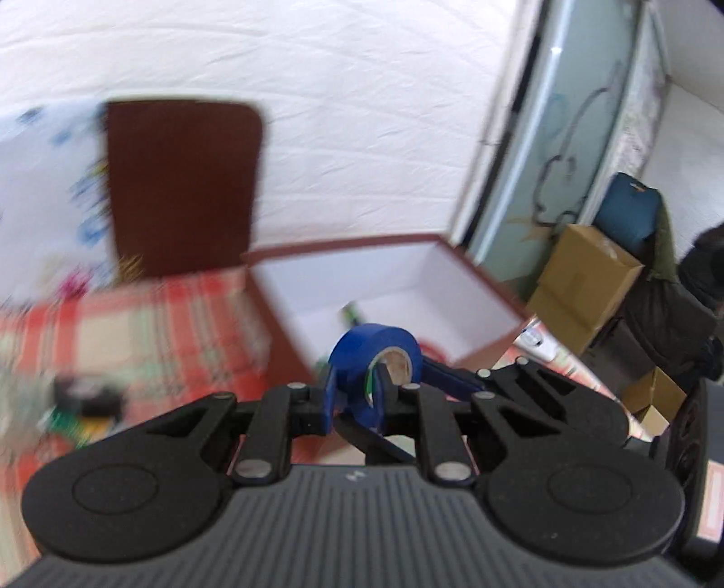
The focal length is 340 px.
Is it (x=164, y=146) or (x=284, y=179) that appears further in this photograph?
(x=284, y=179)

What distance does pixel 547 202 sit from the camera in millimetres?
980

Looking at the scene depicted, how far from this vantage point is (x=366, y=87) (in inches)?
17.64

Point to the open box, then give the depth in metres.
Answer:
(475, 281), 0.431 metres

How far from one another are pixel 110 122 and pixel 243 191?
204 millimetres

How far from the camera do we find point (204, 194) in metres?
0.391

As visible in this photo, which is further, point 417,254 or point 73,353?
point 417,254

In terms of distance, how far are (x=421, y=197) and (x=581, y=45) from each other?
74.8 cm

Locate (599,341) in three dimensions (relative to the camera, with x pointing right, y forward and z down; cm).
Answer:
(141.4, 153.9, 28.5)

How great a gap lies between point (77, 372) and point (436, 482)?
1.196ft

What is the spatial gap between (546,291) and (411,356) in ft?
4.160

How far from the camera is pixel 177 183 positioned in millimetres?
361

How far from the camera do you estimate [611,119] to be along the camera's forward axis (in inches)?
37.38

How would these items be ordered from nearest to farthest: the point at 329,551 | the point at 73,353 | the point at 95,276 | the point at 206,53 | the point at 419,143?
the point at 329,551, the point at 73,353, the point at 206,53, the point at 95,276, the point at 419,143

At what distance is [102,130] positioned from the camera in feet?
0.873

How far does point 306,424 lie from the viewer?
0.322 ft

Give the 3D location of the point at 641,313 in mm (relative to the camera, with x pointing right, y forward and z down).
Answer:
(1342, 1135, 101)

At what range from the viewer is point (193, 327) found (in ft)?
1.171

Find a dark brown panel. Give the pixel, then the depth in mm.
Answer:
(181, 186), 366 mm
